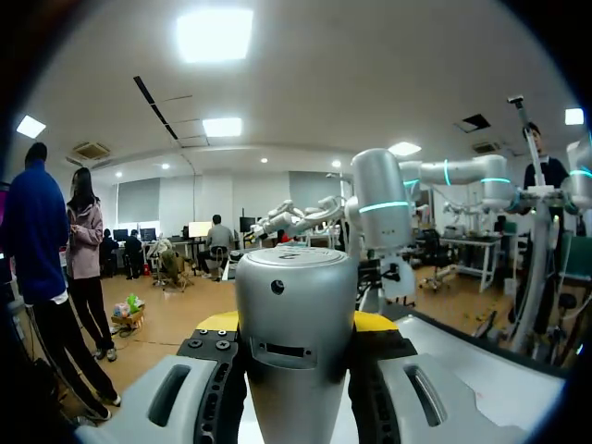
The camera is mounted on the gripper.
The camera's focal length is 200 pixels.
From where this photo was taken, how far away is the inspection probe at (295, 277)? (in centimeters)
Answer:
6.5 cm
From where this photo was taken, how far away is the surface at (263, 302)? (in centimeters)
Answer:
6.7 cm
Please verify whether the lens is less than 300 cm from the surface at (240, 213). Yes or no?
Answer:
No
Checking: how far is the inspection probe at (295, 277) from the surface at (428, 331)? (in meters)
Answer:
0.608 m
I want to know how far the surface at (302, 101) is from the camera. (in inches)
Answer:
85.4 in
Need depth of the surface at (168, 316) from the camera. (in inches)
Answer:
73.4 in
